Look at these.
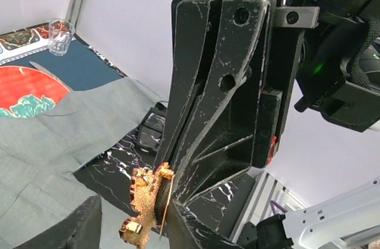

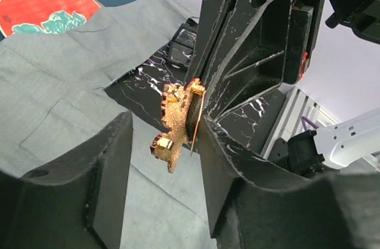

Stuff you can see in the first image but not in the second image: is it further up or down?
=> up
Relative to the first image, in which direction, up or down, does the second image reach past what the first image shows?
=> down
